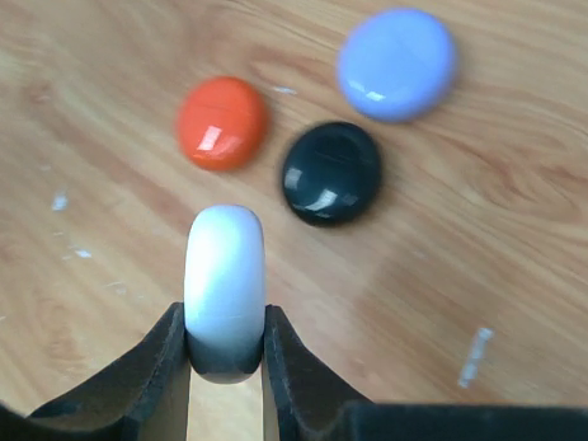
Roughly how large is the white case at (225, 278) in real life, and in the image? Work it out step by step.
Physical size ≈ 4.5 cm
Edges: (221, 383), (228, 206)
Size in pixels = √((228 − 221)² + (383 − 206)²) = 177 px
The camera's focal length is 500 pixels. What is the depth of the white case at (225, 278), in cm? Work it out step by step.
Depth = focal length × physical size / size in pixels = 500 × 4.5 / 177 = 12.7 cm
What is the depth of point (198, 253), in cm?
12.4
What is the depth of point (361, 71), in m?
0.217
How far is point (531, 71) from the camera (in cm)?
20.5
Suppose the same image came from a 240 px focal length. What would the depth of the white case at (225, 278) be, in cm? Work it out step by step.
Depth = focal length × physical size / size in pixels = 240 × 4.5 / 177 = 6.1 cm
